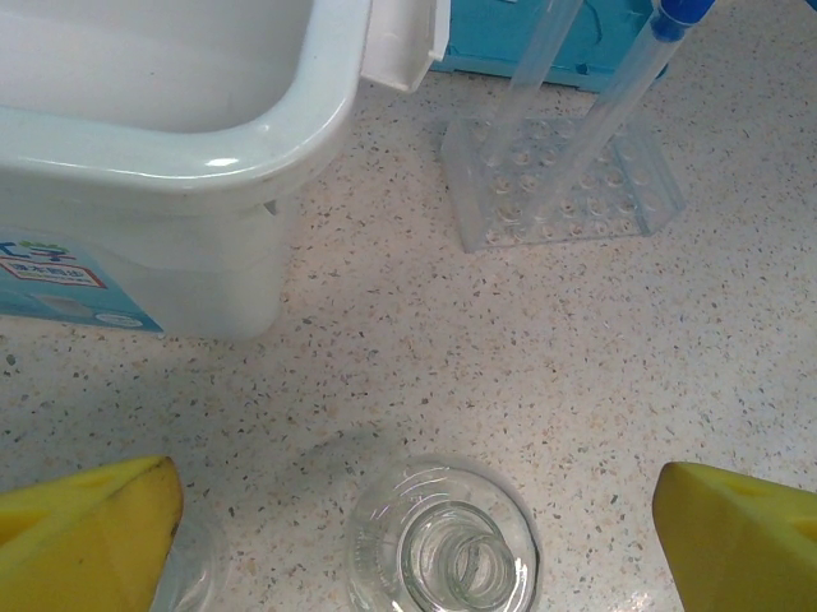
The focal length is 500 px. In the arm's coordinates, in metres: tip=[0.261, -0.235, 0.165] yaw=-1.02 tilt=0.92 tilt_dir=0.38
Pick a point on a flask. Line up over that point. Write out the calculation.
Flask: at (443, 551)
Where the gripper would land: (344, 513)
Gap right in the picture ≈ 0.026 m
Gap up in the picture ≈ -0.013 m
Picture right, in the arm's axes = (cos(yaw), sin(yaw)) = (cos(-1.02), sin(-1.02)) = (0.523, -0.852)
Picture up, in the arm's axes = (-sin(yaw), cos(yaw)) = (0.852, 0.523)
Move = gap right × picture right + gap up × picture up = 0.026 × (0.523, -0.852) + (-0.013) × (0.852, 0.523) = (0.003, -0.029) m
Goal = tip + move = (0.261, -0.235) + (0.003, -0.029) = (0.264, -0.264) m
Distance to move = √(0.003² + (-0.029)²) = 0.029 m
Lined up before moving (within 0.02 m)? 0.029 ≥ 0.02, so no
